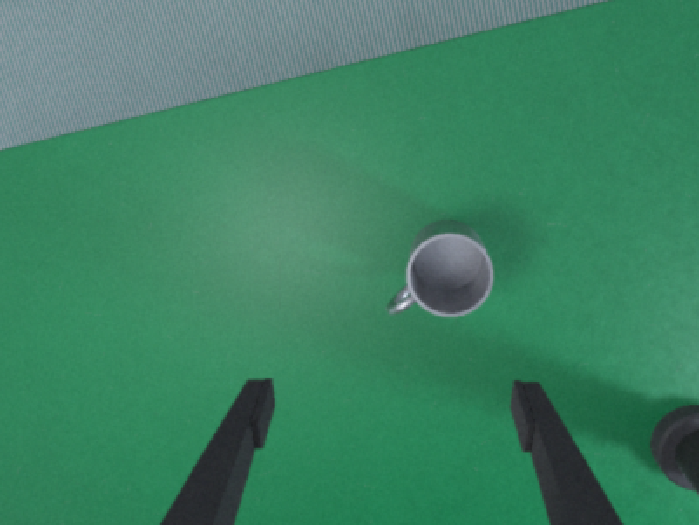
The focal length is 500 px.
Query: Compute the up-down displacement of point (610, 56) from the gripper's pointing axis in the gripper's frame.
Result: Point (610, 56) is 54 millimetres up.
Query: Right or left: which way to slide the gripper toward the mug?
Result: I'm going with right.
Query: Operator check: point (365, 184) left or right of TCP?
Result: left
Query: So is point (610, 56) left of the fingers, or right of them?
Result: It's right for point (610, 56).
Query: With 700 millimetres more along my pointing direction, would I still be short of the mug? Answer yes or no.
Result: no
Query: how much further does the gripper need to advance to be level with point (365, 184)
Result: About 366 millimetres.
